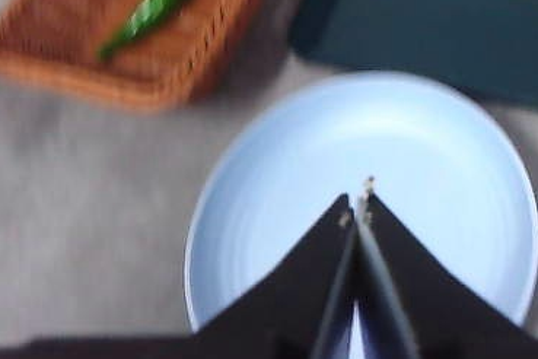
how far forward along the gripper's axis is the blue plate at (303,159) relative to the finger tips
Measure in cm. 25.7 cm
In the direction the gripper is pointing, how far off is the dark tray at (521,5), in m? 0.293 m
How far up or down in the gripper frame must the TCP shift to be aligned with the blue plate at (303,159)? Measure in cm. down 12.4 cm
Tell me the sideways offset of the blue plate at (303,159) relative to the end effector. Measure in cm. left 3.3 cm
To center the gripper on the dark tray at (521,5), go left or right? right
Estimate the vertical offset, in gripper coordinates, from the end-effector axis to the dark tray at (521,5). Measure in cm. down 3.2 cm
